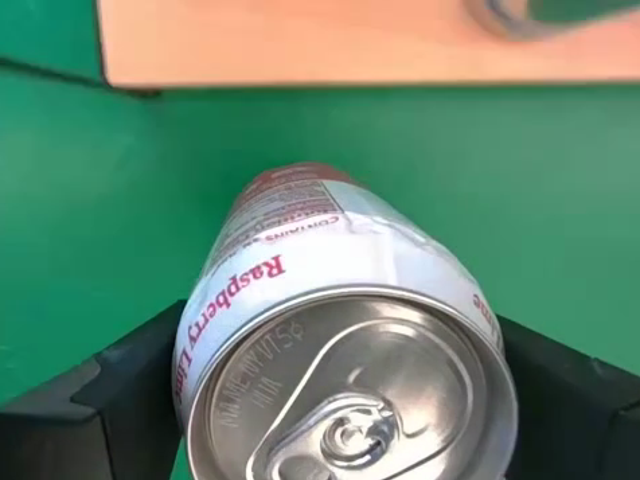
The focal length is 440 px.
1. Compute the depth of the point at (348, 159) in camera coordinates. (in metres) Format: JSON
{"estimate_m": 0.211}
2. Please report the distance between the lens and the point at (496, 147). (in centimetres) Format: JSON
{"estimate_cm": 21.6}
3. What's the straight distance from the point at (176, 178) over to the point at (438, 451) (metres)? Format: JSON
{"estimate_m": 0.168}
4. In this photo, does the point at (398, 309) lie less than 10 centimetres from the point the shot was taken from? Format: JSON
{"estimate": true}
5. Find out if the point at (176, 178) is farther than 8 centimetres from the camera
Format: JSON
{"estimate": true}
